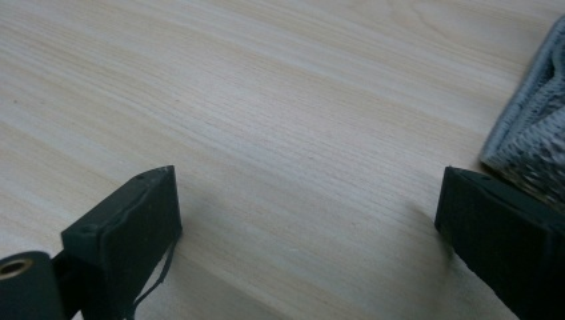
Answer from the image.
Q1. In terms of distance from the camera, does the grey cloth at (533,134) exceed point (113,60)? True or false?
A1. false

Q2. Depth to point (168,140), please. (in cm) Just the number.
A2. 11.7

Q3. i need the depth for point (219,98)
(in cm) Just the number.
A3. 12.7

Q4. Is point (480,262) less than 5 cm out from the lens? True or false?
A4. false

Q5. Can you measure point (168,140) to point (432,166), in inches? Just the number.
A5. 4.1

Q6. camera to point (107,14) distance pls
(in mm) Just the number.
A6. 152

